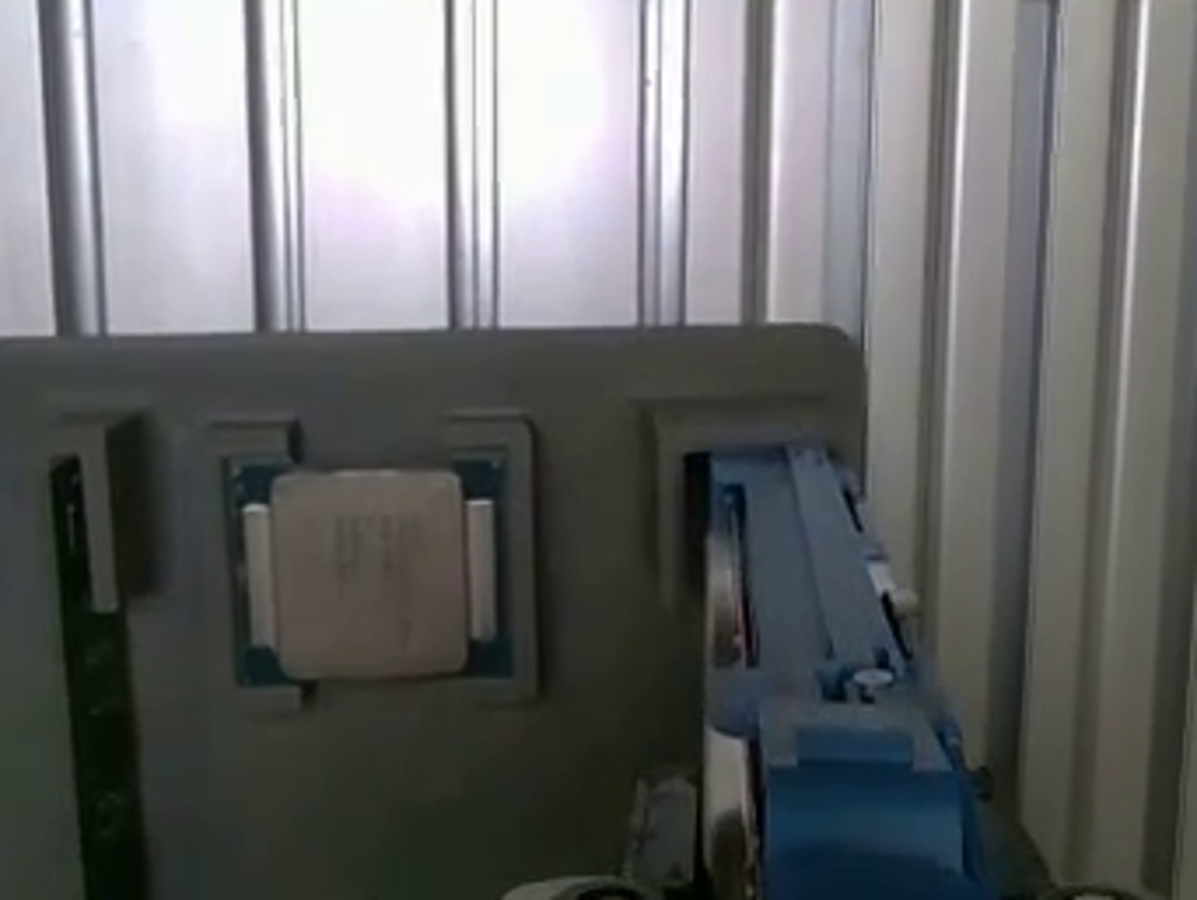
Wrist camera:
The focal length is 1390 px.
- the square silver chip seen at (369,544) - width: 0.037 meters
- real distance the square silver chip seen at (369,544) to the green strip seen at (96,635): 0.057 meters
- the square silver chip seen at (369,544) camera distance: 0.272 meters
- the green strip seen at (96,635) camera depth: 0.272 meters
